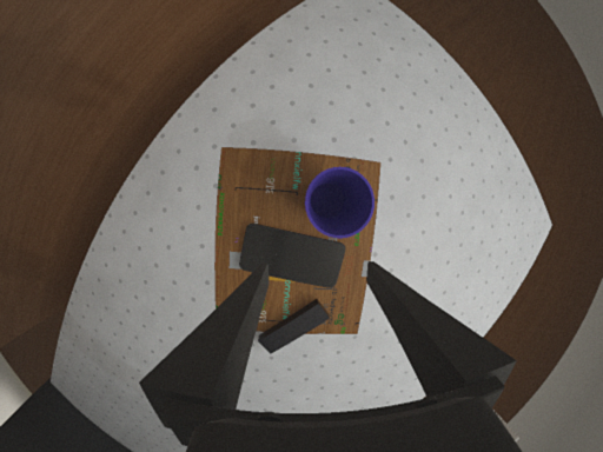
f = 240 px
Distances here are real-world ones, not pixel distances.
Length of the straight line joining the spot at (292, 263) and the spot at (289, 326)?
10.4 cm
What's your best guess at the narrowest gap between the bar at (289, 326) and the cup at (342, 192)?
12.4 cm
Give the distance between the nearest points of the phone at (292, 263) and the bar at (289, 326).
2.3 cm
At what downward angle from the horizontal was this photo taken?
82 deg
